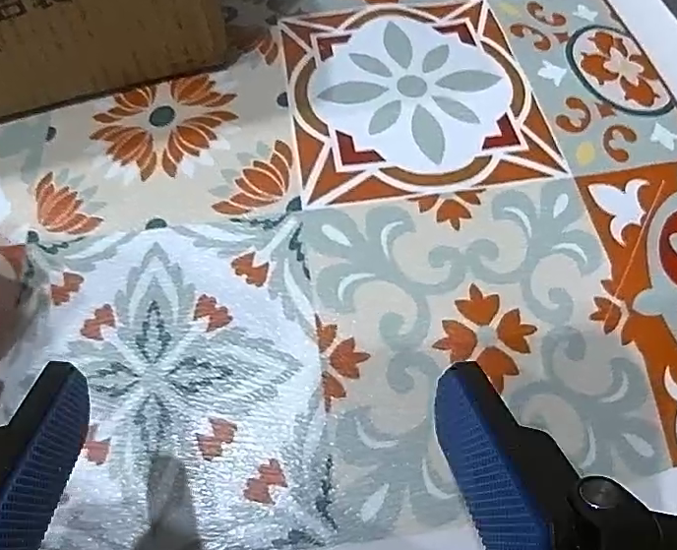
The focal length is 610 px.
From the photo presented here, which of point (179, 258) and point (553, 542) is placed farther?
point (179, 258)

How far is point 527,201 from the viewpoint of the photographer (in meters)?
0.19

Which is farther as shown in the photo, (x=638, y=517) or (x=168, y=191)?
(x=168, y=191)

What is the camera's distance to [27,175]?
0.20 metres

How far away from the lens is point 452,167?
195 mm

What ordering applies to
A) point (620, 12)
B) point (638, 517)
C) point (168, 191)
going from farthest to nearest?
point (620, 12) → point (168, 191) → point (638, 517)

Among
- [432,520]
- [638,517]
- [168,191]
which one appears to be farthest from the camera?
[168,191]

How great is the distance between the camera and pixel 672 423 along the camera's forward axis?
0.15m

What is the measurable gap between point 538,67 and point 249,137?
116 mm

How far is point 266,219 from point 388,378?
62 millimetres

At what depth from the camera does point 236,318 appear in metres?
0.17

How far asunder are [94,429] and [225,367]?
0.133ft

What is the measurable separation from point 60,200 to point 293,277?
0.09m

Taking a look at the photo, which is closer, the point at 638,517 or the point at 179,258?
the point at 638,517

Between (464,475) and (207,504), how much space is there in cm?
7.0

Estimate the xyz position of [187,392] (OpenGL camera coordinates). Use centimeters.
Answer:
(-4.0, -3.2, -15.9)

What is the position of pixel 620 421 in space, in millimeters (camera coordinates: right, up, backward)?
(79, -42, -153)

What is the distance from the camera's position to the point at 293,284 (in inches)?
6.88

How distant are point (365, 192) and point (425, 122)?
37 mm

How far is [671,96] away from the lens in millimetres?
212

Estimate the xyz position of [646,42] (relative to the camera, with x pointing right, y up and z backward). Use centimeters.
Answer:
(13.7, 9.5, -22.6)

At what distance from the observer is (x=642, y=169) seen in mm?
193

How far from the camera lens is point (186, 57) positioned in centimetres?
20.7
